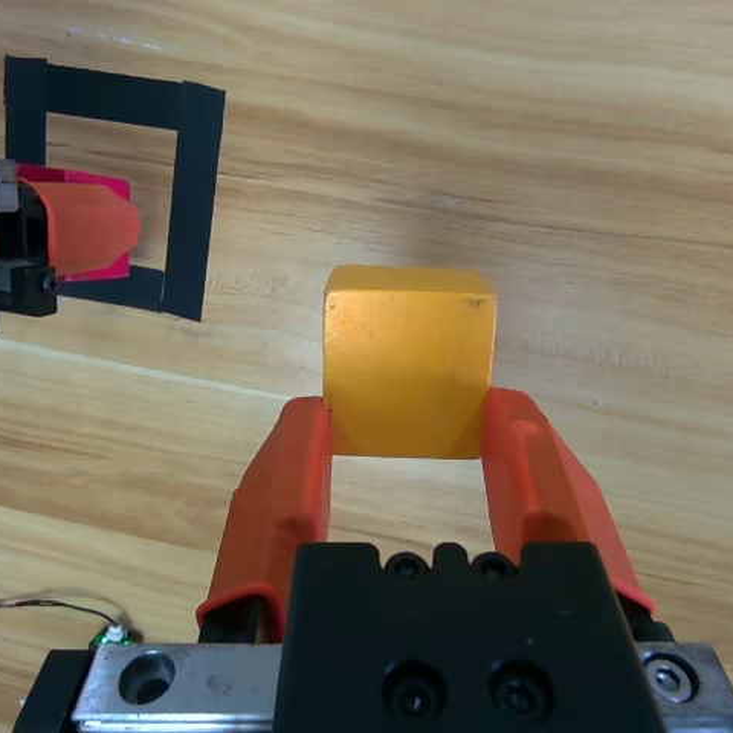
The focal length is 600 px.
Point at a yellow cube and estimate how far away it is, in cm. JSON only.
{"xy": [406, 329], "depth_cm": 14.1}
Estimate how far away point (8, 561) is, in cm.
32.5
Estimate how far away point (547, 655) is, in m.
0.068
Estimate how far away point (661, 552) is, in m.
0.282
